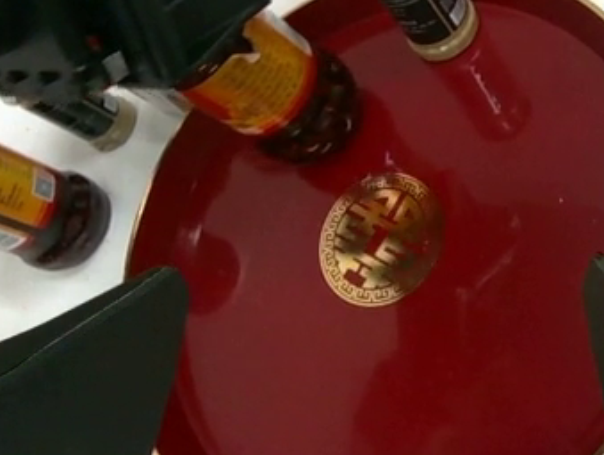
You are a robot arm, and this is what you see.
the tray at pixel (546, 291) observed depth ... 297 mm.
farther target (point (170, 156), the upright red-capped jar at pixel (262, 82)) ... Point (170, 156).
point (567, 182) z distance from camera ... 307 mm.
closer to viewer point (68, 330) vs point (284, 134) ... Point (68, 330).
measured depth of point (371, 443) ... 323 mm.
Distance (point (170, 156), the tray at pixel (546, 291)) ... 238 mm.
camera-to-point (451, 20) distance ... 345 mm.
